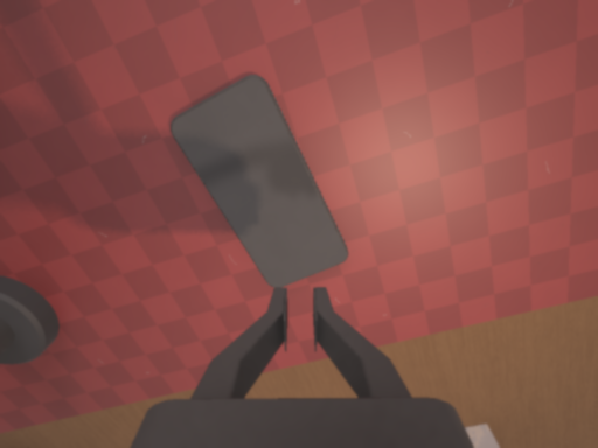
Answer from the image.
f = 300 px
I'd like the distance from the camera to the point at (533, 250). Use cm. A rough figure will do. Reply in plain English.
24 centimetres from the camera.
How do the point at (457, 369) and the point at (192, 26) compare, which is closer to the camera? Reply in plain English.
The point at (192, 26) is nearer.
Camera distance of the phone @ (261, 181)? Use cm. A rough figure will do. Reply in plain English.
Its depth is about 22 centimetres.
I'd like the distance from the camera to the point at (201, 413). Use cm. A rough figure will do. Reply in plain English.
The camera is 7 centimetres from the point at (201, 413).
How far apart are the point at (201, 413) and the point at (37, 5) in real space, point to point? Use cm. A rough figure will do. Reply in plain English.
approx 25 centimetres
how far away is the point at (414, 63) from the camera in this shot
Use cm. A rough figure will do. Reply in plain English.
Close to 19 centimetres.
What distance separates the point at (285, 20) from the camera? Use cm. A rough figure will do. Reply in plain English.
The depth is 18 centimetres.
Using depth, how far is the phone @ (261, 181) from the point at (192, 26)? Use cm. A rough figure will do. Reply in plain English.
That's roughly 10 centimetres.
